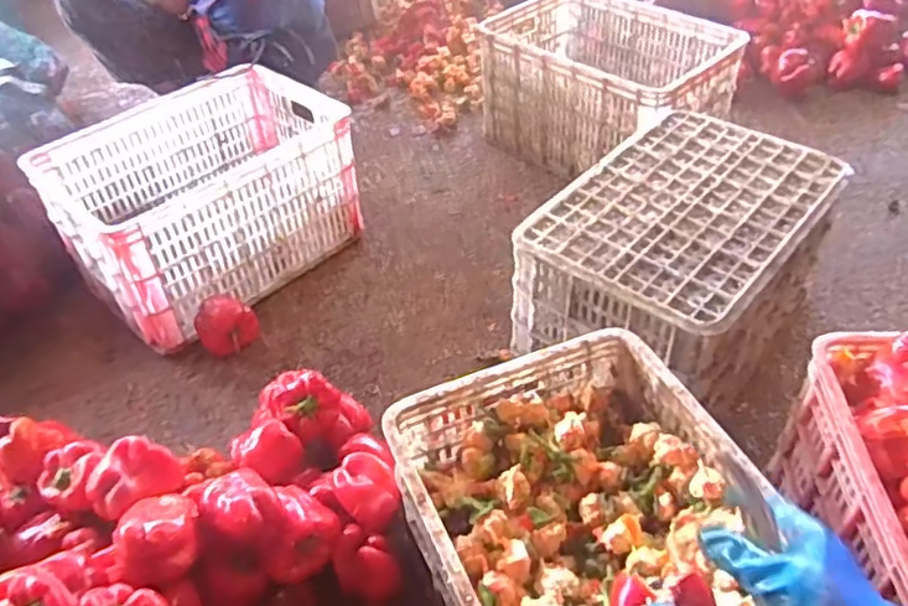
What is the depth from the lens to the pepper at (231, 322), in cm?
129.2
